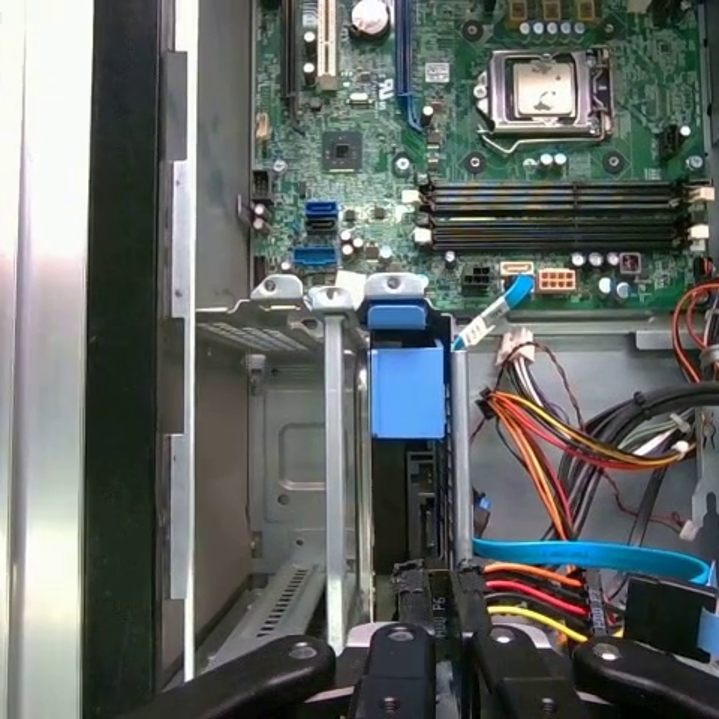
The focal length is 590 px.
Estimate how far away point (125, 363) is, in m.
0.157
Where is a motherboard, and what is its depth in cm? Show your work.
Pixel: (471, 146)
Opposite edges: (255, 157), (704, 157)
Apparent span = 704 - 255 = 449 px
True span ≈ 24.5 cm
Distance = focal length · true span / apparent span = 590 · 24.5 / 449 = 32.2 cm
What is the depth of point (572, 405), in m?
0.324
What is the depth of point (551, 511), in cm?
25.4
